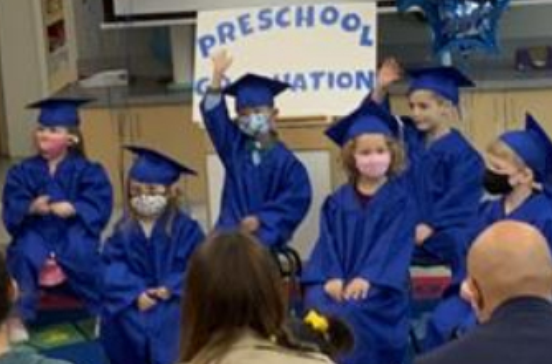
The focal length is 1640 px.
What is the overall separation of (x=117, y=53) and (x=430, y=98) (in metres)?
3.08

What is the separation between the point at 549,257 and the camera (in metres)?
3.26

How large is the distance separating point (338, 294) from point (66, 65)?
5402 millimetres

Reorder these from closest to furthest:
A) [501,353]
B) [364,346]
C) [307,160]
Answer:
1. [501,353]
2. [364,346]
3. [307,160]

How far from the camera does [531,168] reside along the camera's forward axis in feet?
19.2

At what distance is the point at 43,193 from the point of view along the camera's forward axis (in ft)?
22.8

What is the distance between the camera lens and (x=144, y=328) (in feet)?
19.8

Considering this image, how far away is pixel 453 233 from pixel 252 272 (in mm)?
3420

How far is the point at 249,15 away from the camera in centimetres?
782

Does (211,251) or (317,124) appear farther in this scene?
(317,124)

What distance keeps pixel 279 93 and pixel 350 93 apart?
0.73 metres

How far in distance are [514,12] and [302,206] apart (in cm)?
273

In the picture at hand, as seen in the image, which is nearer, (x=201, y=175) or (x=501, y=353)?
(x=501, y=353)

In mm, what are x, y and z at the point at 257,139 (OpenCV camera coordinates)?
(-74, -176, 6751)

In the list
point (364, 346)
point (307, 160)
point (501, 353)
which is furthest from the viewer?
point (307, 160)

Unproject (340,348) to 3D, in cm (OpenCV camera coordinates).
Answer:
(17, 45, 445)

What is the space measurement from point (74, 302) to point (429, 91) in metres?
1.89

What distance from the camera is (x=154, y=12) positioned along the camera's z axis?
8527 mm

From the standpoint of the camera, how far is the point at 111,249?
6.17m

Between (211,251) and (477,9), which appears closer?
(211,251)

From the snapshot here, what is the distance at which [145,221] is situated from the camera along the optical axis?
6.16m

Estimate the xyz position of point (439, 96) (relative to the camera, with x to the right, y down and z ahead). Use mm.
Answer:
(668, -352, 6757)

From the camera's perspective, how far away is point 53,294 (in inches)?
281
